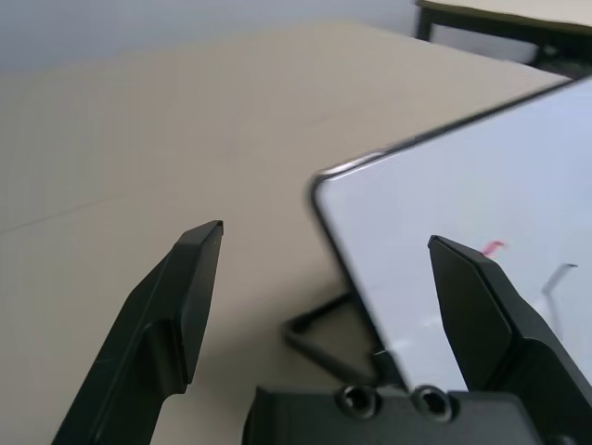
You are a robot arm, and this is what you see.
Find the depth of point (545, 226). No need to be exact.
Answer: 203 mm.
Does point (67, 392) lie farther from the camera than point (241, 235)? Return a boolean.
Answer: False
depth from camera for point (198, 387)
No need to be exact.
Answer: 227 mm.
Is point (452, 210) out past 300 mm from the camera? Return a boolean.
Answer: False
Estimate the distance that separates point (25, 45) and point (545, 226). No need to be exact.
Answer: 785 mm.
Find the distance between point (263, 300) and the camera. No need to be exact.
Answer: 273 mm.
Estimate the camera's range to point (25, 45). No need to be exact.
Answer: 617 mm.
